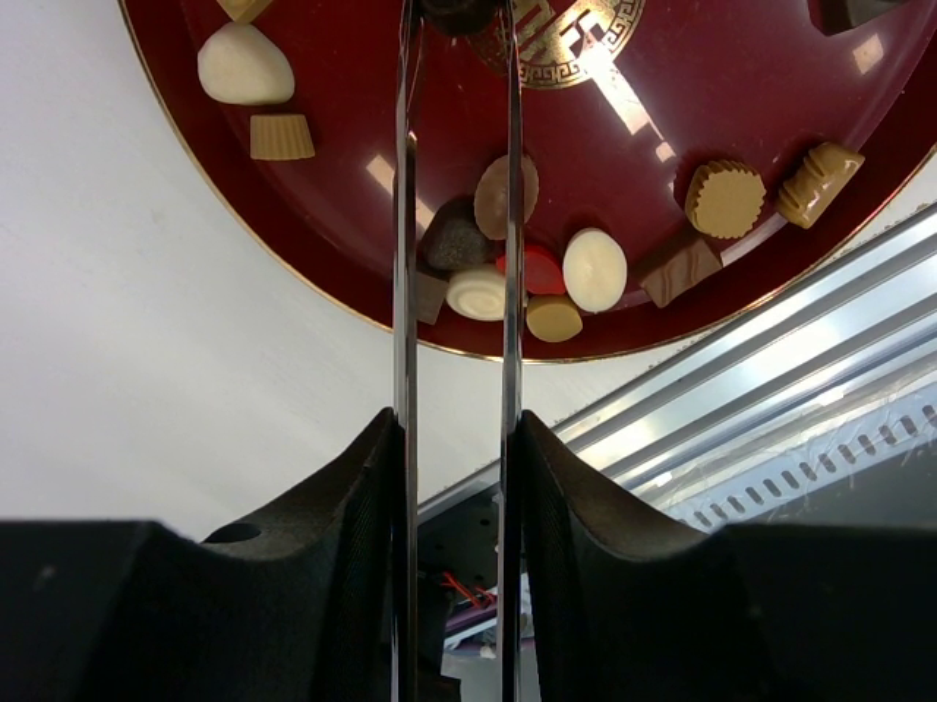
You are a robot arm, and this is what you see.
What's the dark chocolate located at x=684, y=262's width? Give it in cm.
Roughly 2.1 centimetres

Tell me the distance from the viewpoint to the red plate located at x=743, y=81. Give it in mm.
Roughly 218 millimetres

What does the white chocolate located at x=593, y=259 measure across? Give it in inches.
Roughly 1.1 inches

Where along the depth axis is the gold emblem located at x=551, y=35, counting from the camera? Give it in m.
Roughly 0.214 metres

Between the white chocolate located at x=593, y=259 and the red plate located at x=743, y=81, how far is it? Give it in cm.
Roughly 8.7 centimetres

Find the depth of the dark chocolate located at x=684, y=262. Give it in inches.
Roughly 9.7 inches

